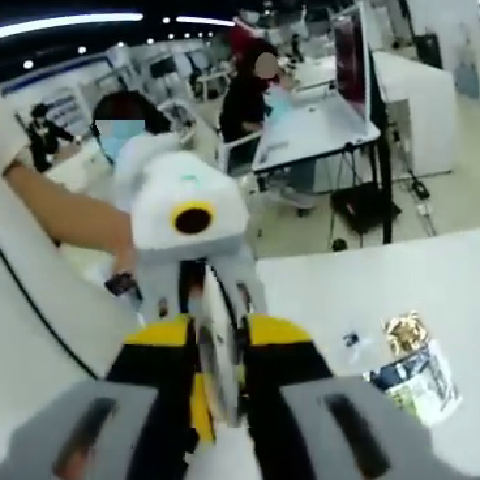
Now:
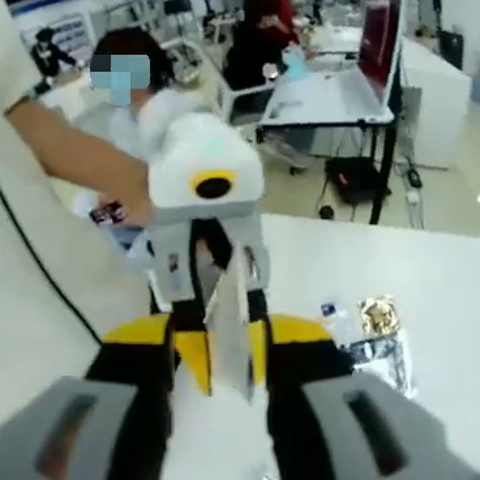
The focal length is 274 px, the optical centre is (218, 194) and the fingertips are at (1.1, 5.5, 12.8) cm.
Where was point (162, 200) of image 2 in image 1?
[144, 241]
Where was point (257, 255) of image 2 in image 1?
[251, 290]
